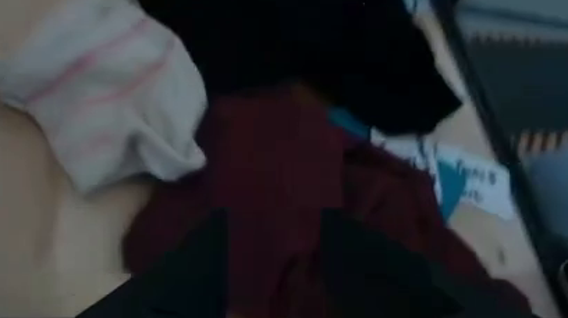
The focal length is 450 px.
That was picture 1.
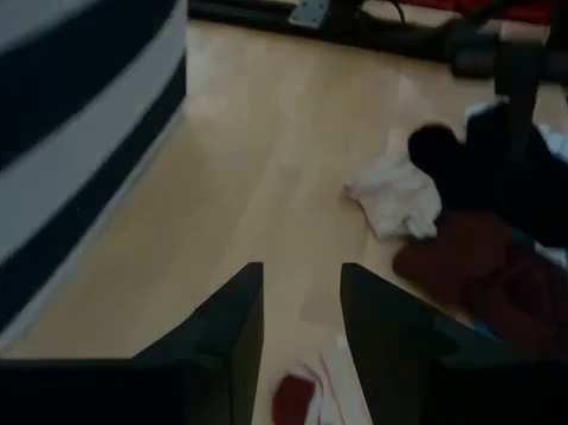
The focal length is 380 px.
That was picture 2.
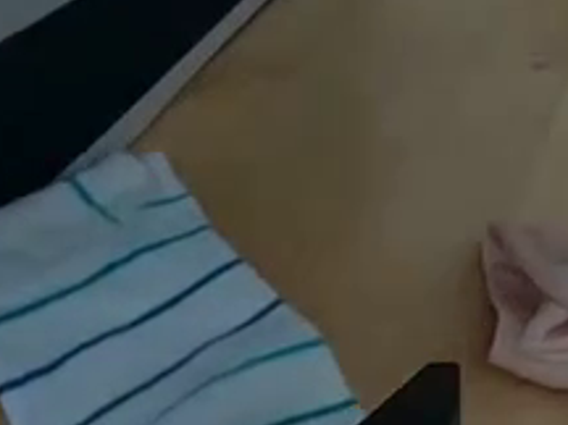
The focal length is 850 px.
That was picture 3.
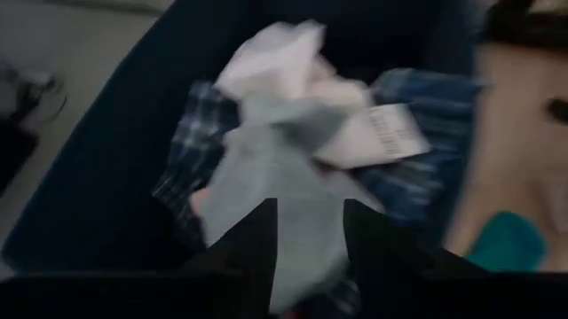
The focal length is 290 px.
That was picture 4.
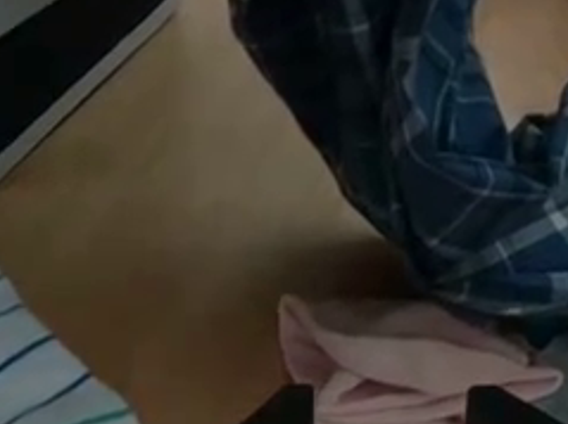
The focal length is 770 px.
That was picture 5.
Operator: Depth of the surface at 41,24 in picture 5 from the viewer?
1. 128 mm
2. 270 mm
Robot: 2.
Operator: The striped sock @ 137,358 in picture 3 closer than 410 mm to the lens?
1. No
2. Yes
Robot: 2.
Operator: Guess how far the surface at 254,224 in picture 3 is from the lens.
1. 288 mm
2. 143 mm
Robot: 1.
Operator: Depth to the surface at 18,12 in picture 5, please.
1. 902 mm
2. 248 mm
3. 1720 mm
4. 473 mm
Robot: 2.
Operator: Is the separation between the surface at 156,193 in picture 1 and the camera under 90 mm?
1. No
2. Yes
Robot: 1.
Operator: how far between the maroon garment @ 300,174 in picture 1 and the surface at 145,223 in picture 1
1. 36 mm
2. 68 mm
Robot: 2.
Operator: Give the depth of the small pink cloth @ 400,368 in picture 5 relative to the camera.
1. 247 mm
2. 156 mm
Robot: 1.
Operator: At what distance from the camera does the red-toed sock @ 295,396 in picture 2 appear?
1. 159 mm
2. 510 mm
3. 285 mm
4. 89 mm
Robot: 3.
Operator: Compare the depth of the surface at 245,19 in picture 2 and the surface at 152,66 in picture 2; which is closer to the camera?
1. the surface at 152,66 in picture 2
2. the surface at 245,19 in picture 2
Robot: 1.
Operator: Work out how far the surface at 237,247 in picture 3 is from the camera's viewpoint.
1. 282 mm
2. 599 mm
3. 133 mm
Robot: 1.
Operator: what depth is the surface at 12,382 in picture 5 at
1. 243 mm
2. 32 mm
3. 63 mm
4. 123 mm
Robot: 1.
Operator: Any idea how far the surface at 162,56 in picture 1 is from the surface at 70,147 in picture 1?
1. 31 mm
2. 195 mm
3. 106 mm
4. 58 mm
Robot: 4.
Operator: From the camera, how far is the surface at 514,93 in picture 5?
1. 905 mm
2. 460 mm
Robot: 2.
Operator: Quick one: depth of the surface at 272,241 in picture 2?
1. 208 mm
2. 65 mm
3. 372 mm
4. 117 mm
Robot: 3.
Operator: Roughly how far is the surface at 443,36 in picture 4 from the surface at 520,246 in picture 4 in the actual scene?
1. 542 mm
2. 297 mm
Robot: 2.
